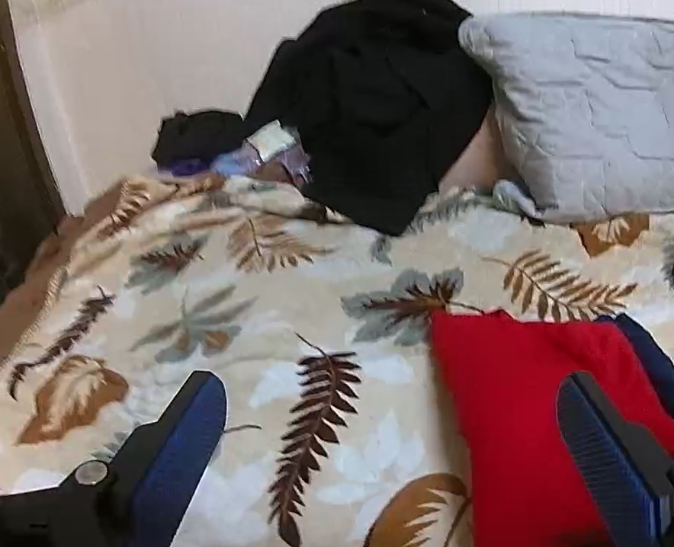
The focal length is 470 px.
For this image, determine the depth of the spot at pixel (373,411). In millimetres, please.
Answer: About 413 millimetres.
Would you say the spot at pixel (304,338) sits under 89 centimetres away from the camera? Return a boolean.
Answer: True
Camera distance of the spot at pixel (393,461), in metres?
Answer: About 0.364 metres.
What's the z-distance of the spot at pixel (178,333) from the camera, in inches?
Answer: About 21.3 inches.
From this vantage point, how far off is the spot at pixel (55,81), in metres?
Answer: About 1.075 metres.
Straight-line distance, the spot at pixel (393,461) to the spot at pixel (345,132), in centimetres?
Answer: About 52.6 centimetres.
